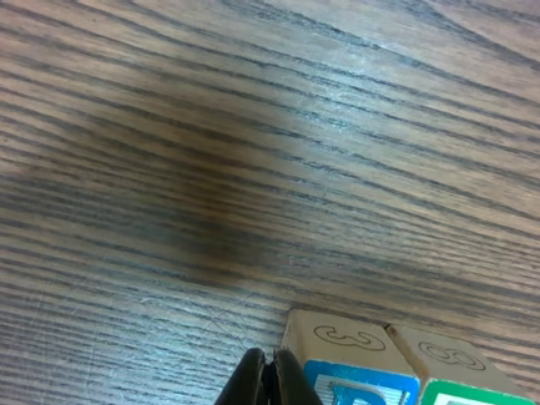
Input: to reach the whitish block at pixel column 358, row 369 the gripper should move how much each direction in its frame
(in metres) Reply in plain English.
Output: The fingertips need to go 0.022 metres to the right, 0.000 metres up and 0.000 metres forward.
